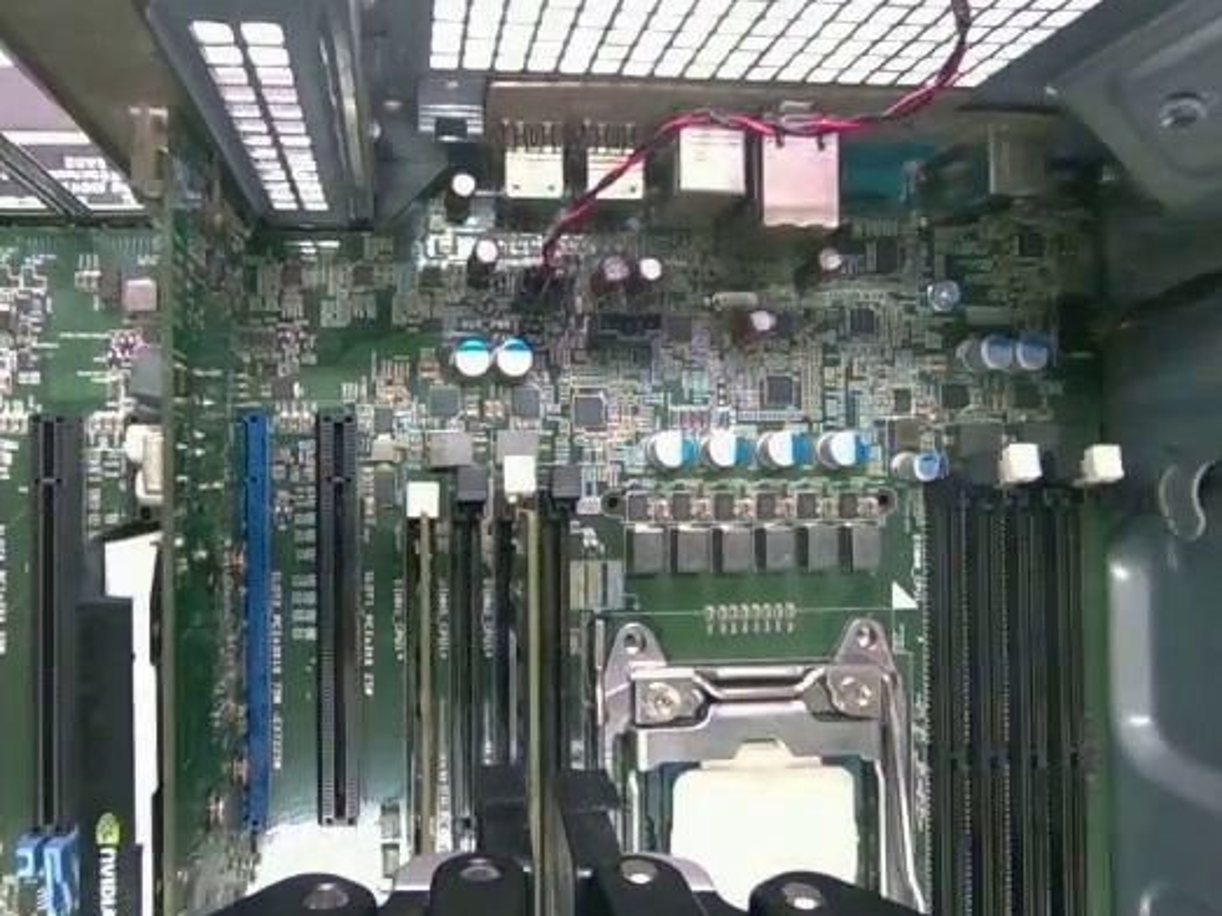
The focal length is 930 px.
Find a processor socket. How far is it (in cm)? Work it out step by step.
Location: (755, 781)
Edges: (606, 765), (910, 762)
Apparent size = sqrt((910 - 606)**2 + (765 - 762)**2) = 304 px
Real size ~ 7.2 cm
Depth = focal length * real size / apparent size = 930 * 7.2 / 304 = 22.0 cm
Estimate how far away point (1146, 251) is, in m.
0.211
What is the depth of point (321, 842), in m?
0.208
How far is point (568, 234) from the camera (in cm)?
21.5
